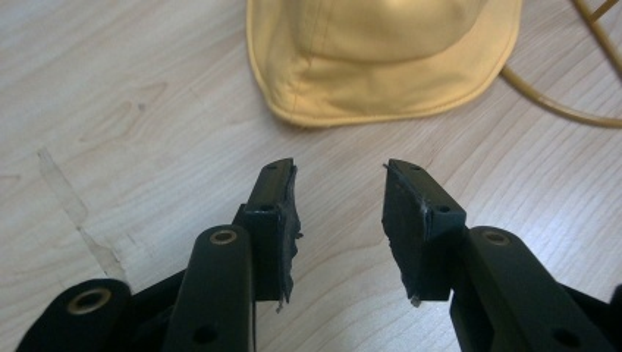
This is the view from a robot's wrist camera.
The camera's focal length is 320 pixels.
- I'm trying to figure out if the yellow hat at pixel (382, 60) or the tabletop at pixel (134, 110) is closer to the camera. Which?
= yellow hat
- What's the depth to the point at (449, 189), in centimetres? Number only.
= 18.4
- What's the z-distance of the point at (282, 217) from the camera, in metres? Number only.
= 0.080
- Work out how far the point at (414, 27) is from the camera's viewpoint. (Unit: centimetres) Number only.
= 14.5
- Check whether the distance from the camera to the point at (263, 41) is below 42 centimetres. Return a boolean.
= True
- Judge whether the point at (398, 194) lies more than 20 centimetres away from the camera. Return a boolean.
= False
